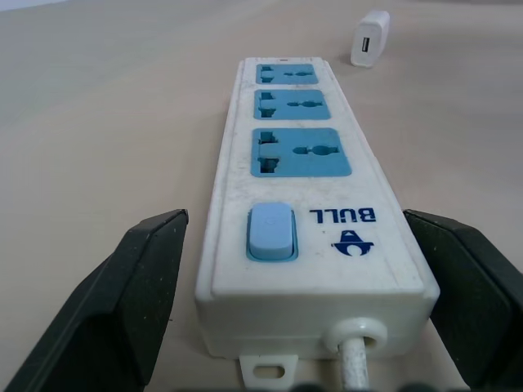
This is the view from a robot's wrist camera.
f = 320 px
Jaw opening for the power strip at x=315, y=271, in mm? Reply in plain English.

The power strip at x=315, y=271 is approximately 54 mm in width.

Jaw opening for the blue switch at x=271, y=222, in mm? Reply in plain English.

The blue switch at x=271, y=222 is approximately 11 mm in width.

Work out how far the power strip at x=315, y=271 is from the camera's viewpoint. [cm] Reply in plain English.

The camera sees the power strip at x=315, y=271 at a depth of 7.5 cm.

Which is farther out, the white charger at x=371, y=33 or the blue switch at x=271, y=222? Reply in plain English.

Of the white charger at x=371, y=33 and the blue switch at x=271, y=222, the camera is farther from the white charger.

